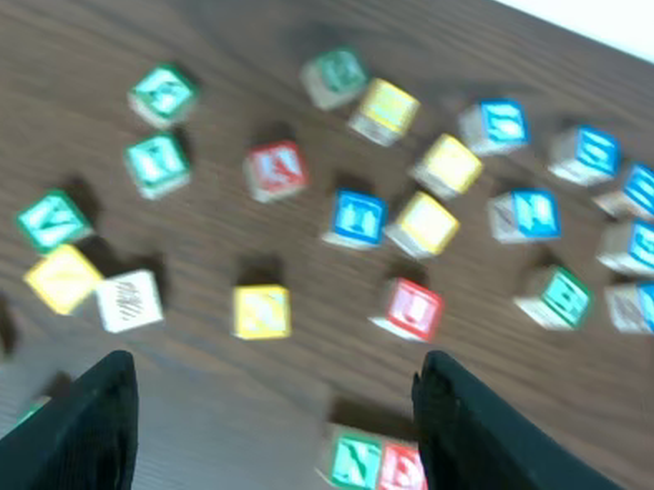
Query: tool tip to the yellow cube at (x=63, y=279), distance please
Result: Close to 24.7 centimetres.
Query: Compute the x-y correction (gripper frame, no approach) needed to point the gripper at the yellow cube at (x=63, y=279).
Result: It's 12.0 centimetres left and 11.0 centimetres down.
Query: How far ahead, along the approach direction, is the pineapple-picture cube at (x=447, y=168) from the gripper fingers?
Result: Estimated 27.1 centimetres.
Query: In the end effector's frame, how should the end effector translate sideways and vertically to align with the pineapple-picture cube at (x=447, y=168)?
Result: You'd move 12.1 centimetres right and 7.7 centimetres down.
